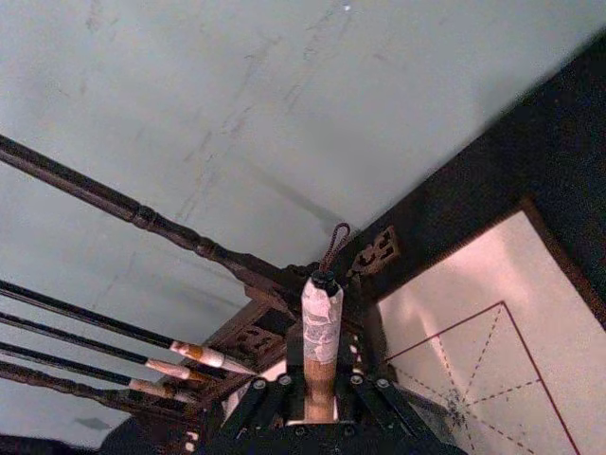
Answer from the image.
(1) camera distance: the spot at pixel 227,100 less than the spot at pixel 384,211? Answer yes or no.
Solution: yes
(2) Tell me the distance between the camera and the spot at pixel 382,392.
Solution: It's roughly 13.9 centimeters from the lens.
(3) The spot at pixel 488,62 is how far from the spot at pixel 227,100?
Solution: They're about 20.4 centimeters apart.
(4) Which is at a greater distance from the camera, the spot at pixel 552,425 or the spot at pixel 379,171?
Solution: The more distant is the spot at pixel 379,171.
(5) Is the spot at pixel 396,255 more distant from the camera than 20 centimeters? Answer yes or no.
Solution: yes
